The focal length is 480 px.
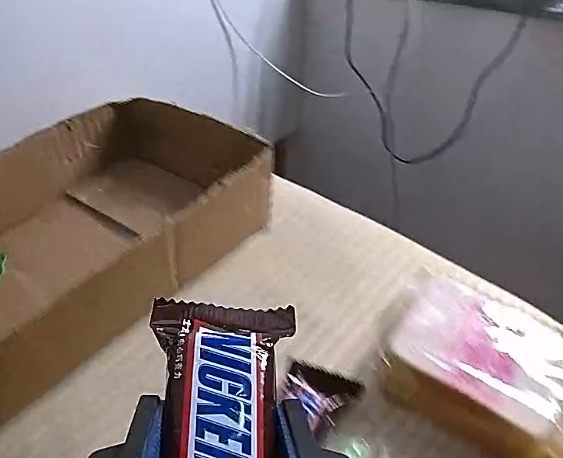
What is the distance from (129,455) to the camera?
0.083 metres

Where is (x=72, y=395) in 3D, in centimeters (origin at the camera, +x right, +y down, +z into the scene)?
(-11.2, 8.9, 22.9)

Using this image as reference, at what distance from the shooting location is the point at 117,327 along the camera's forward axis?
25.6 centimetres

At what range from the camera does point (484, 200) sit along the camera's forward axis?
0.628m

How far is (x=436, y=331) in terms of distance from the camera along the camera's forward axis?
9.43 inches

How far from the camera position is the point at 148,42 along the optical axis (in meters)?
0.455

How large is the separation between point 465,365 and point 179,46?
0.430m

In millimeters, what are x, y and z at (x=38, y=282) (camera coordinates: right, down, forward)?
(-162, 33, 289)

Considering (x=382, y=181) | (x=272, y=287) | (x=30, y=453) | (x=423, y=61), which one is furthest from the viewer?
(x=382, y=181)

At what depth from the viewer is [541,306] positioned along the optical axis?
63.4 cm

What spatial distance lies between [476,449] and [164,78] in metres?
0.454

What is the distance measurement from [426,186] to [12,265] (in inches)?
21.85

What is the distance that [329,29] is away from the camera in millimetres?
641

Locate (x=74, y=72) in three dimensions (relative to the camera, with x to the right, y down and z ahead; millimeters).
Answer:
(-184, -149, 394)

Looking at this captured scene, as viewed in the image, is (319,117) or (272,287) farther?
(319,117)

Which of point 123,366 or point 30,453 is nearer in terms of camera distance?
point 30,453

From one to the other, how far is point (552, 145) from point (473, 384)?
44.4 centimetres

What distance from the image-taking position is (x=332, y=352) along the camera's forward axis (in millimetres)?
265

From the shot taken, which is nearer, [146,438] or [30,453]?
[146,438]

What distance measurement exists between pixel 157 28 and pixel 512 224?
1.684 feet

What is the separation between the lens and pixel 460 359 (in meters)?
0.225

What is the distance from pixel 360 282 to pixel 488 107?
15.12 inches

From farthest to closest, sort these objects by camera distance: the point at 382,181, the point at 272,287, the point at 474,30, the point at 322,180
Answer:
1. the point at 322,180
2. the point at 382,181
3. the point at 474,30
4. the point at 272,287
